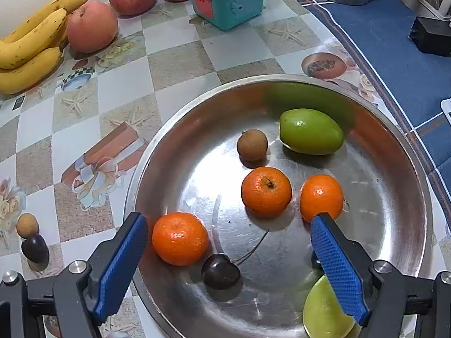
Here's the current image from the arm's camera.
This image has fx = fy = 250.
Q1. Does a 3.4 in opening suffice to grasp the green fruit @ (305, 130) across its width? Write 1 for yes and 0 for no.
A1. 1

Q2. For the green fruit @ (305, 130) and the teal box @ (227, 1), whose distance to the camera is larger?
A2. the teal box

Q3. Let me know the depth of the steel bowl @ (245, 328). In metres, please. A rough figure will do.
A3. 0.16 m

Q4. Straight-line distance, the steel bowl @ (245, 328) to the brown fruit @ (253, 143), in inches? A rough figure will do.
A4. 6 in

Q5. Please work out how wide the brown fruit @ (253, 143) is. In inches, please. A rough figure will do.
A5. 1 in

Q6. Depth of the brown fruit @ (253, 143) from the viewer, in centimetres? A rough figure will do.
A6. 20 cm

